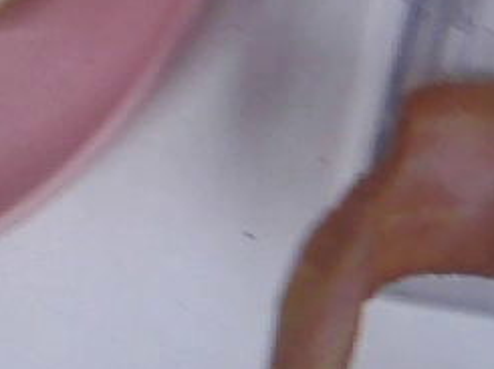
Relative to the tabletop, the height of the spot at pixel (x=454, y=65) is 0.0 centimetres.
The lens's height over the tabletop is 21.0 centimetres.
